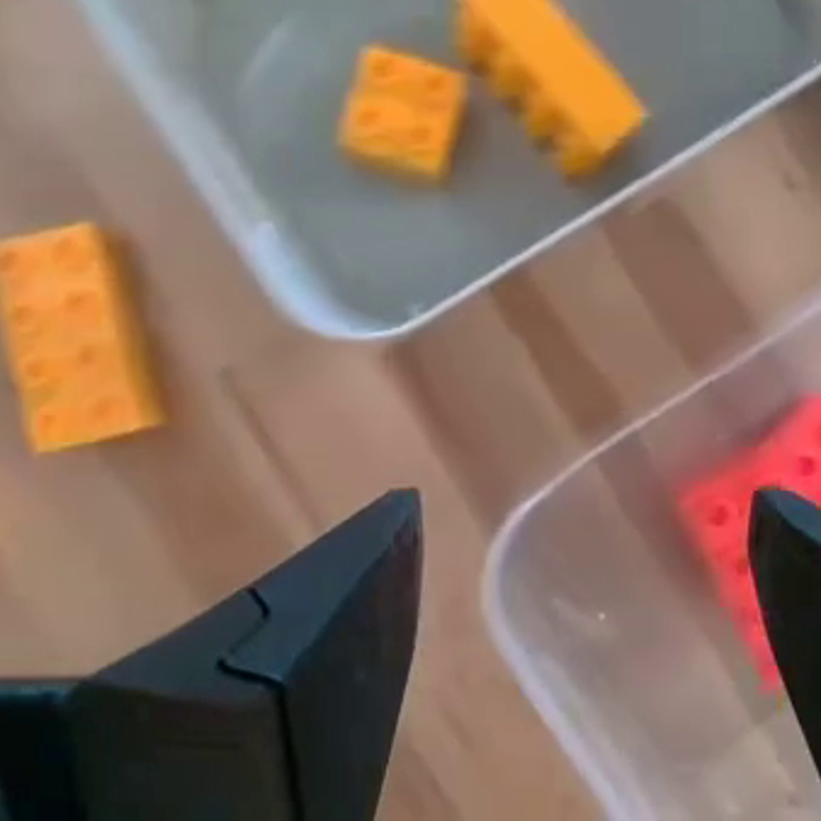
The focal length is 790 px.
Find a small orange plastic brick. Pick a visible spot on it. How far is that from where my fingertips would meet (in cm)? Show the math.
Where the fingertips would meet: pixel (596, 520), depth ≈ 10.9 cm
Small orange plastic brick: pixel (404, 103), depth ≈ 23.8 cm
Ahead = object depth − fingertip depth = 23.8 − 10.9 = 12.9 cm
Right of the fingertips ≈ -4.6 cm
Down from the fingertips ≈ -10.4 cm
Total distance = √(ahead² + right² + down²) = √(12.9² + (-4.6)² + (-10.4)²) = 17.2 cm
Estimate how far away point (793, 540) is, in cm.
9.2
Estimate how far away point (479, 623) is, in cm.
26.5
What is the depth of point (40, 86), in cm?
25.0
